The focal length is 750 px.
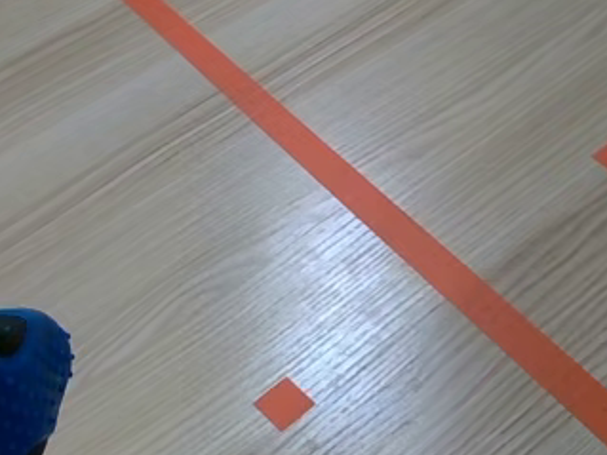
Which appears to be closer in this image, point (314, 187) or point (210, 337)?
point (210, 337)

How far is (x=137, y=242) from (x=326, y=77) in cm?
15.4

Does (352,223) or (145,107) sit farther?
(145,107)

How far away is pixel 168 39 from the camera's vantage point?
50.2 cm

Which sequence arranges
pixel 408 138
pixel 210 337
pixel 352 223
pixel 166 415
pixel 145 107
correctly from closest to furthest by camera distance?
pixel 166 415, pixel 210 337, pixel 352 223, pixel 408 138, pixel 145 107

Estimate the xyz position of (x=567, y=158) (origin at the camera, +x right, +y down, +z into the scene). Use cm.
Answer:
(14.0, -3.6, 40.0)

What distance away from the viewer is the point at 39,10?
53.9 cm

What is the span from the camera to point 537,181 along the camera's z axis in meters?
0.392

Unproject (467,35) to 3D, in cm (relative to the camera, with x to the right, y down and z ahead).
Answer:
(10.0, -11.6, 46.9)

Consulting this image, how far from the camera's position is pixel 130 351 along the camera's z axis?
0.359 meters

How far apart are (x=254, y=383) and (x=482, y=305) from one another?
11.3 centimetres

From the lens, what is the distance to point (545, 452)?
303mm

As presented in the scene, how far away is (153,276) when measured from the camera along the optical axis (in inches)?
15.15

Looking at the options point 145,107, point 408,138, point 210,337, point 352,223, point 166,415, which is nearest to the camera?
point 166,415

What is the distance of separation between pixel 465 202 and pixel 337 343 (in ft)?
0.342

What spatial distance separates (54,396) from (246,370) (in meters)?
0.247

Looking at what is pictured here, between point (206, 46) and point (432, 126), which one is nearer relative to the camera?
point (432, 126)

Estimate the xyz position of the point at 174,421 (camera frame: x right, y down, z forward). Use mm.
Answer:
(-59, 88, 333)

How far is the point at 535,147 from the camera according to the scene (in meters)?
0.407

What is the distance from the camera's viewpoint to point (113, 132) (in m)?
0.455

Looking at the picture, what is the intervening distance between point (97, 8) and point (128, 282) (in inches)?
9.34

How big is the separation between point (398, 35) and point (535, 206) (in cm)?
15.5

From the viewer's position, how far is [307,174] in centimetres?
41.4
